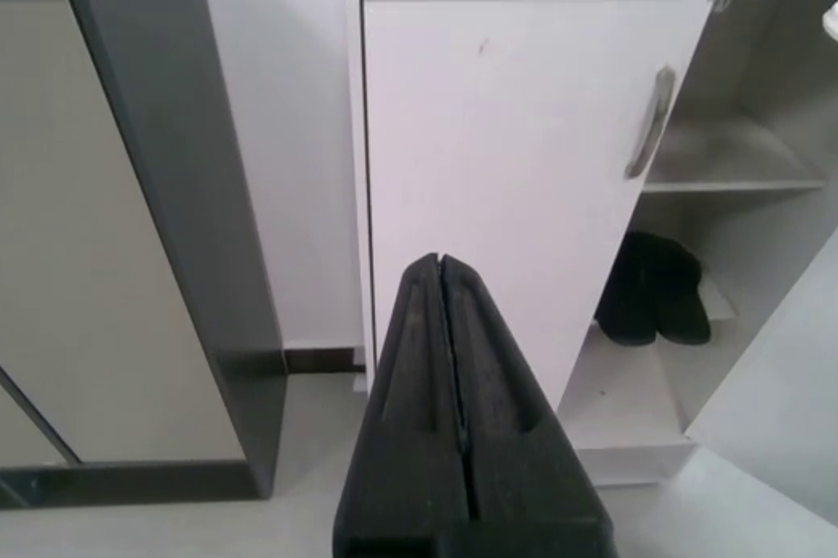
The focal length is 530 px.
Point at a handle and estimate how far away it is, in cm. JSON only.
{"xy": [667, 77], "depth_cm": 36.0}
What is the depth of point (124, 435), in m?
0.638
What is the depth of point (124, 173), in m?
0.395
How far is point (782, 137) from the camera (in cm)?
54.5
